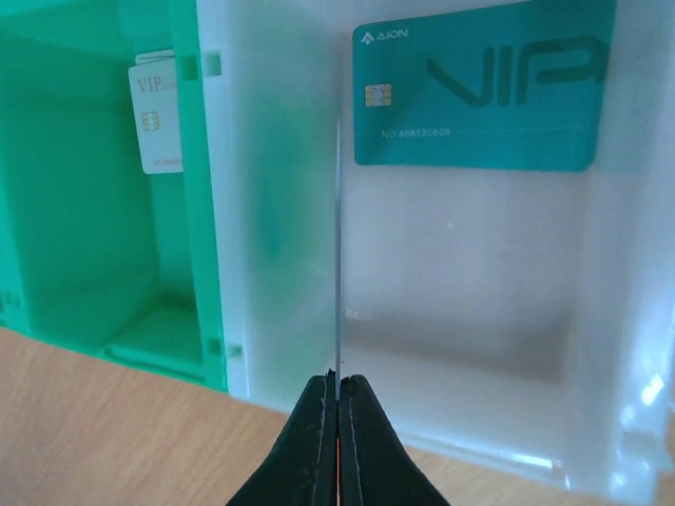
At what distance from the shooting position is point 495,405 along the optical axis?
0.169 m

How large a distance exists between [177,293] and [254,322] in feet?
0.426

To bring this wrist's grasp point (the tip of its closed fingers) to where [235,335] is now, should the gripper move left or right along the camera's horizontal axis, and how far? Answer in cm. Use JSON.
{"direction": "left", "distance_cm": 3.2}

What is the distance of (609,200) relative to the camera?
0.441 feet

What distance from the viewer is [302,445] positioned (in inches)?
2.46

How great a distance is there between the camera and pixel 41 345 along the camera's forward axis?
337mm

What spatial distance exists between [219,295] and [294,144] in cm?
6.0

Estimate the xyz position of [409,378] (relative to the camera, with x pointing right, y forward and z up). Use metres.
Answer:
(0.035, 0.190, -0.059)

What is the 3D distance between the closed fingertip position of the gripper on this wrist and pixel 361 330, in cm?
10.8

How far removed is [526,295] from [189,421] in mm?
229

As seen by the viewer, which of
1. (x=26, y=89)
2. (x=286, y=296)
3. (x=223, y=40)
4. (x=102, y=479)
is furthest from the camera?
(x=102, y=479)

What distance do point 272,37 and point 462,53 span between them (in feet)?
0.223

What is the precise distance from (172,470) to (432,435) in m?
0.228

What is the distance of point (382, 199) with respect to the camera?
18.3 cm

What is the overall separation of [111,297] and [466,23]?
0.691 feet

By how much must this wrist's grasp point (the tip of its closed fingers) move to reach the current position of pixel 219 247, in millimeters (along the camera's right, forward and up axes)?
(-36, 31, 35)

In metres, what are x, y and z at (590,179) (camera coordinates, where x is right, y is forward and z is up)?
(0.090, 0.144, 0.025)

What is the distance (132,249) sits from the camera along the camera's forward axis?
0.230 m

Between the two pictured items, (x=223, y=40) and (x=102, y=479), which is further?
(x=102, y=479)

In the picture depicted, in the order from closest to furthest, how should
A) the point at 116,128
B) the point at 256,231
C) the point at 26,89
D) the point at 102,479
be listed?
the point at 256,231 < the point at 26,89 < the point at 116,128 < the point at 102,479

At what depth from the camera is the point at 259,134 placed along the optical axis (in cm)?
13.0

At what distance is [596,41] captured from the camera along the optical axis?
131 mm

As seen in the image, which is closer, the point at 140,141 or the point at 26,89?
the point at 26,89

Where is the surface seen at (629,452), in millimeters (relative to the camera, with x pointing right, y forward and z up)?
(67, 93, -46)

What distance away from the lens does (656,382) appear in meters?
0.089

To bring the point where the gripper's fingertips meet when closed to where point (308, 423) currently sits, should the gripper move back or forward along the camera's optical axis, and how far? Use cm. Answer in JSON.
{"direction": "back", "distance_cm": 2.6}

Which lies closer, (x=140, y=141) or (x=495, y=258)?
(x=495, y=258)
